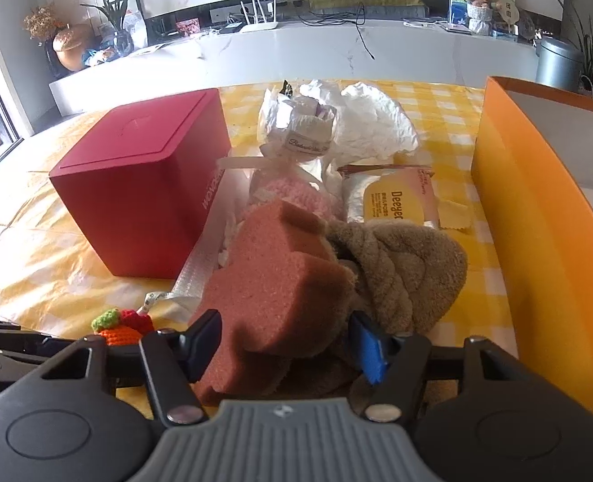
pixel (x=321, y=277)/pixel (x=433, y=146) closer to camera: pixel (x=321, y=277)
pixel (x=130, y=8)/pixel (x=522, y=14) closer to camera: pixel (x=522, y=14)
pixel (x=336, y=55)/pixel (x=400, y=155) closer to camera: pixel (x=400, y=155)
